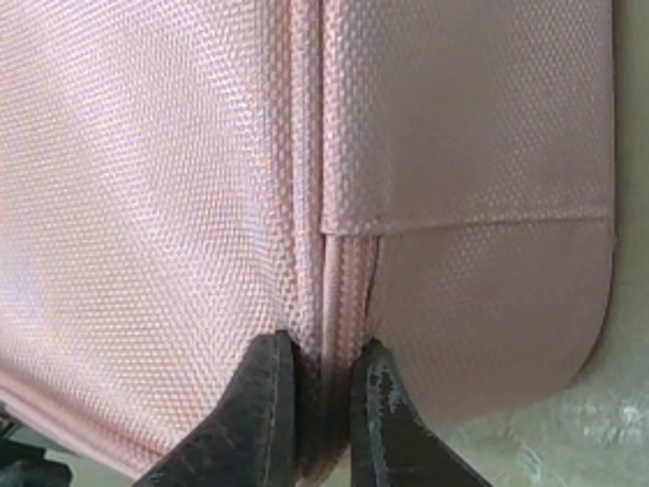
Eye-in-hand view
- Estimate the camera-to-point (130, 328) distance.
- 6.5 inches
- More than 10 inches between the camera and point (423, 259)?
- no
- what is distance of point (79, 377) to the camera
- 7.1 inches
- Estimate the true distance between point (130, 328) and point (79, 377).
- 0.9 inches
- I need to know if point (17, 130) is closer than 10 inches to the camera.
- yes
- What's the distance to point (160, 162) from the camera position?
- 6.0 inches
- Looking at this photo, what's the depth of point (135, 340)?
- 6.5 inches
